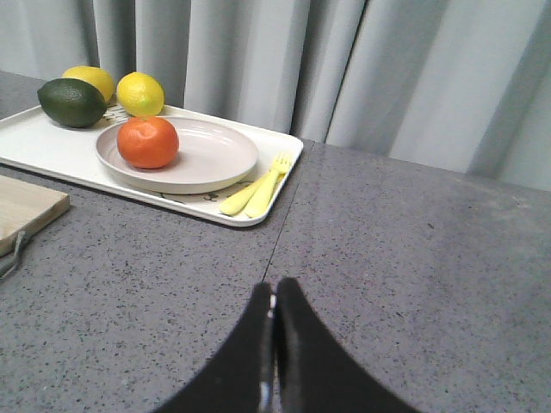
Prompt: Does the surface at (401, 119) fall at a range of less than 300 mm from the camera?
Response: No.

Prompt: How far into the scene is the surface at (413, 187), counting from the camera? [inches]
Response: Looks like 23.4 in.

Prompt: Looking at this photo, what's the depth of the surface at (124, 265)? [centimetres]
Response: Roughly 37.1 cm.

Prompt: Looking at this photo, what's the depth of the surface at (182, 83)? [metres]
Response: About 0.722 m from the camera.

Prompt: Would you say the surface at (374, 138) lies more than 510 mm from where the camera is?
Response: Yes.

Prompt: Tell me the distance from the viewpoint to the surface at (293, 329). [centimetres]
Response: I'd say 8.7 cm.

